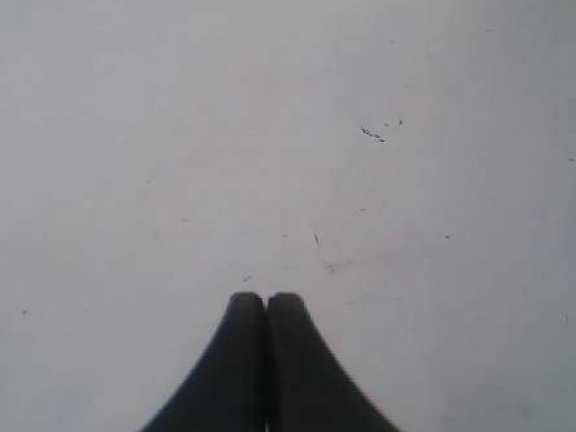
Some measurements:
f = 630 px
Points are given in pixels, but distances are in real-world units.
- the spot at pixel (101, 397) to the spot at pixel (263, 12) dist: 26 cm
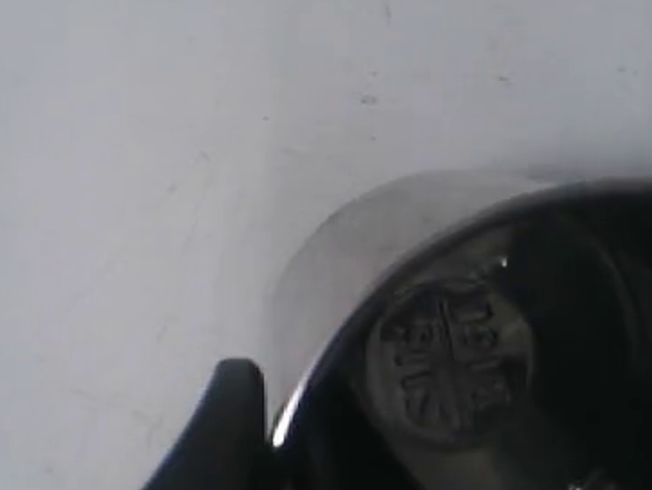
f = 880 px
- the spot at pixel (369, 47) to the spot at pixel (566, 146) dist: 6 cm
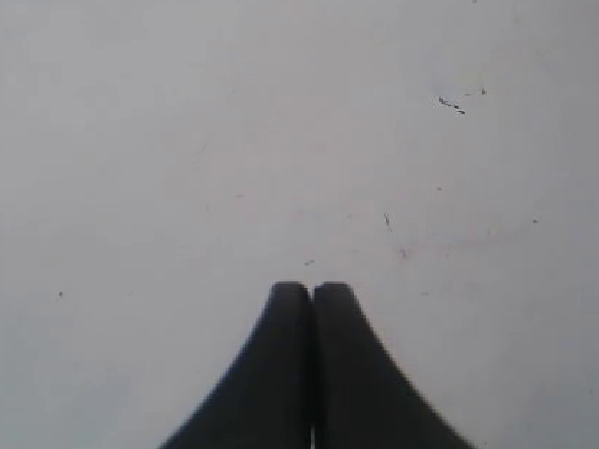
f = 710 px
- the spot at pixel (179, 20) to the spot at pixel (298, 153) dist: 13 cm
